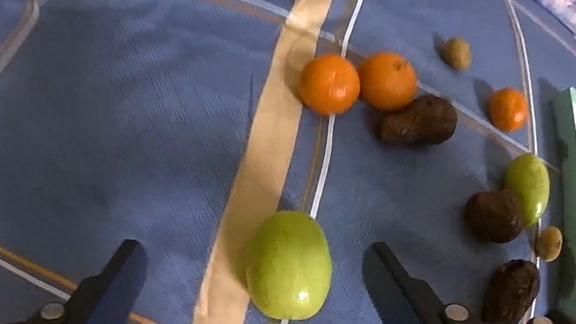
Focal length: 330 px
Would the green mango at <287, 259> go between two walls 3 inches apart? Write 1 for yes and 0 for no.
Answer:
1
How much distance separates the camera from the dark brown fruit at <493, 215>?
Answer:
6.4 inches
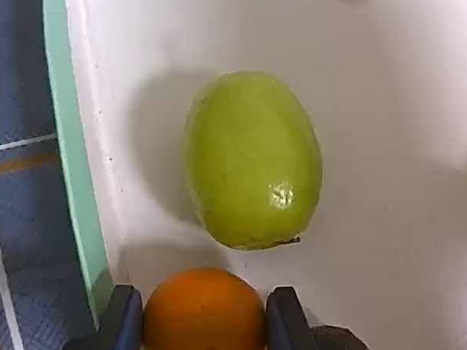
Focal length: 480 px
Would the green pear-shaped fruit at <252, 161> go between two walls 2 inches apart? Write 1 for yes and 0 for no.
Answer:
1
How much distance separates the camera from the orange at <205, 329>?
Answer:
4.4 inches
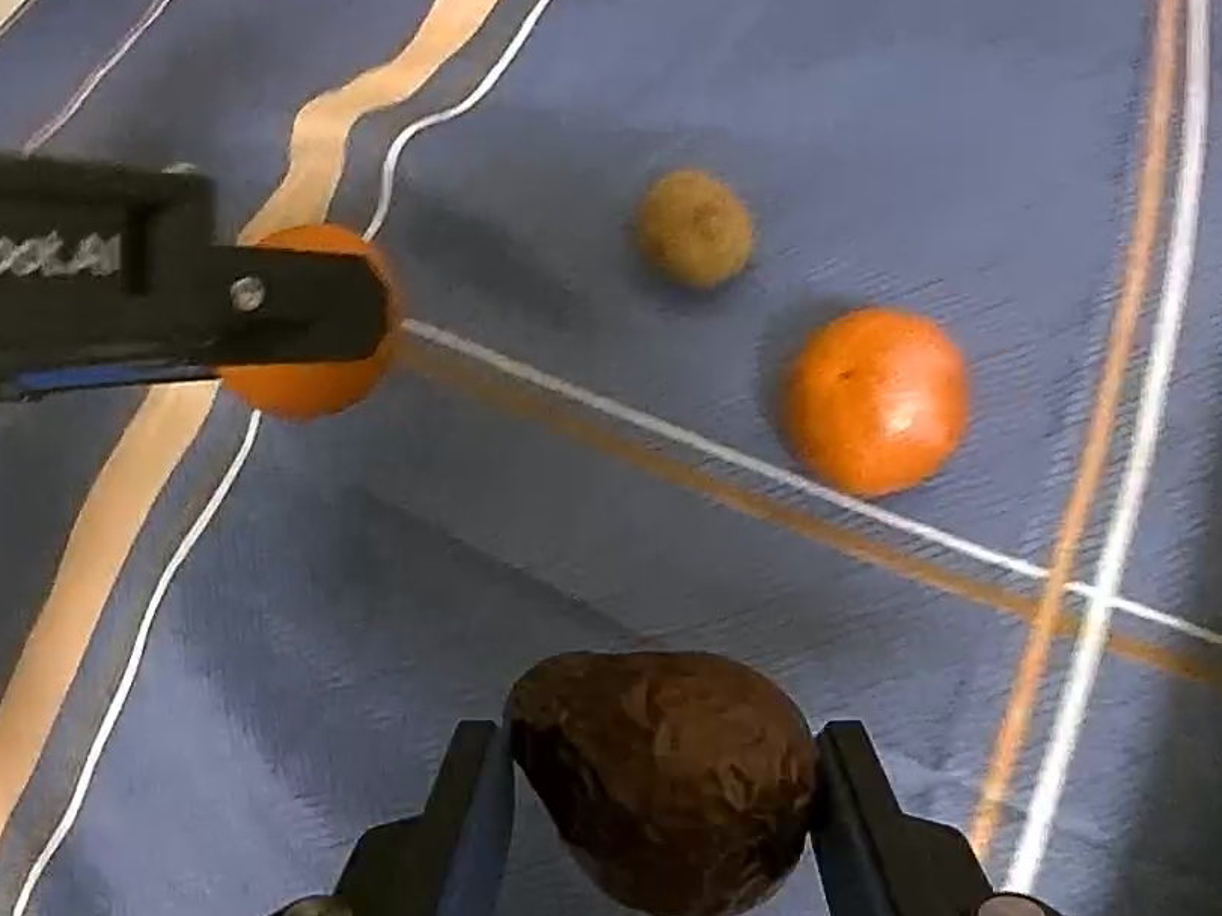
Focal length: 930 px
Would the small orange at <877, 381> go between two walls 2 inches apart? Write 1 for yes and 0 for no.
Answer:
1
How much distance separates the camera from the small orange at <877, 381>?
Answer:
6.4 inches
